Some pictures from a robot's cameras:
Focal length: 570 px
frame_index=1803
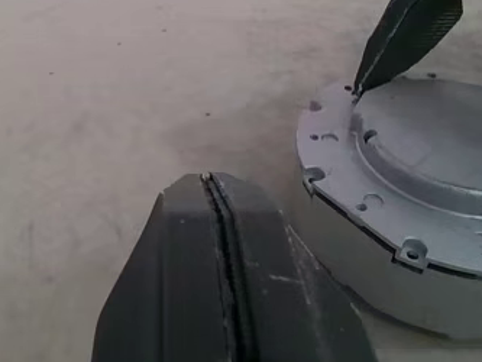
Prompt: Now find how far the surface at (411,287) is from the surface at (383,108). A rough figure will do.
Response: About 6 centimeters.

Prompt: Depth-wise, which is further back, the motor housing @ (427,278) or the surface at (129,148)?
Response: The more distant is the surface at (129,148).

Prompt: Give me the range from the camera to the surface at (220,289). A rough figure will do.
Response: I'd say 6 centimeters.

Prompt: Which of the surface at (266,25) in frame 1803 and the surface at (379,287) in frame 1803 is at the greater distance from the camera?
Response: My answer is the surface at (266,25) in frame 1803.

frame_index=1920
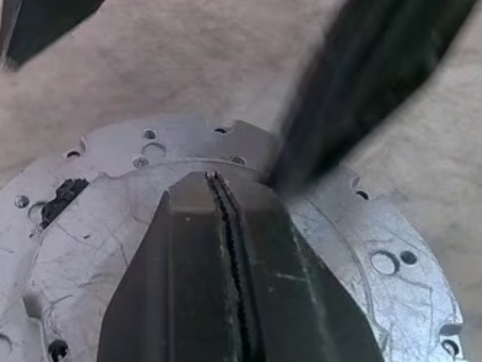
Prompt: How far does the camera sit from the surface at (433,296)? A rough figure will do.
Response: Close to 12 centimeters.

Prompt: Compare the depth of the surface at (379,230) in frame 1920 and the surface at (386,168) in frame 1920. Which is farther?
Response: That's the surface at (386,168) in frame 1920.

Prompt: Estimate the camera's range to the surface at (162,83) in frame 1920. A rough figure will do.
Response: Roughly 19 centimeters.

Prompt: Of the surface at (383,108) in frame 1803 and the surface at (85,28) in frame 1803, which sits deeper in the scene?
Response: The surface at (85,28) in frame 1803 is further.

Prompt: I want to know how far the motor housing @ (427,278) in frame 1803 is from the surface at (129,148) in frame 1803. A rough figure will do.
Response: It's about 12 centimeters.

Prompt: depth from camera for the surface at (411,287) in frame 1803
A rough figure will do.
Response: The camera is 16 centimeters from the surface at (411,287) in frame 1803.

